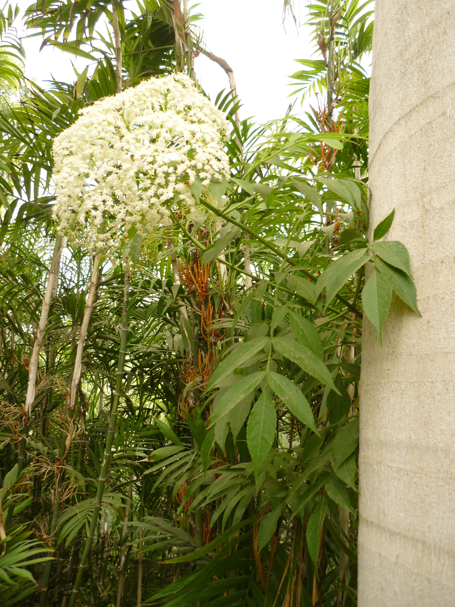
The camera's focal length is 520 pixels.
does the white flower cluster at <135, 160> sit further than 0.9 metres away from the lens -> no
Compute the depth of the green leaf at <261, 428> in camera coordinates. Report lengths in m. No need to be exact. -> 0.59
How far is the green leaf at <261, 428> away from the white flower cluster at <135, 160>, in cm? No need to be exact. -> 38
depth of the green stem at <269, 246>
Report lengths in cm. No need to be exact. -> 78
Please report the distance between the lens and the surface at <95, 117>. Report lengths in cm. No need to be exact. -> 73
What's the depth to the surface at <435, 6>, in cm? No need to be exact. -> 59
